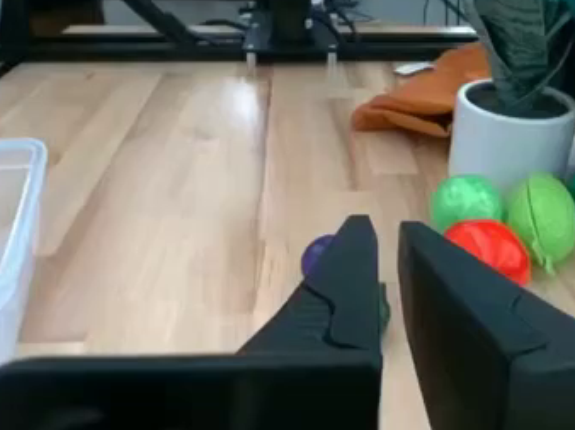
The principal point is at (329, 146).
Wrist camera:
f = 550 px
[request] From the spot where the gripper fingertips meet, where is the red toy? I want three numbers in millimetres, along the camera axes x right, y down, z forward.
[reply] (82, 33, 212)
